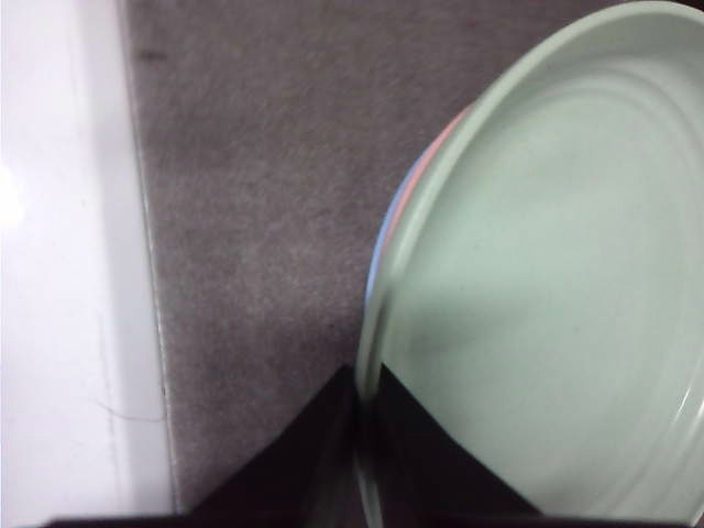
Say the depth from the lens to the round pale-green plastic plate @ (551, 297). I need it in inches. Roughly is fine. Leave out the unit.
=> 6
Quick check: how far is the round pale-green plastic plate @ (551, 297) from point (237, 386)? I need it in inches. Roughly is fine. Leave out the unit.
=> 5
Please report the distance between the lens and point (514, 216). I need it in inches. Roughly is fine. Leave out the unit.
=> 6
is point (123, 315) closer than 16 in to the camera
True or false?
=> true
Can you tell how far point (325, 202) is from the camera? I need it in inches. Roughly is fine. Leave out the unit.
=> 8
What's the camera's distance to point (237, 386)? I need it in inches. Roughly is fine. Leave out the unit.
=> 8
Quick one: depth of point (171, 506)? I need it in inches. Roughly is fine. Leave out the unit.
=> 7
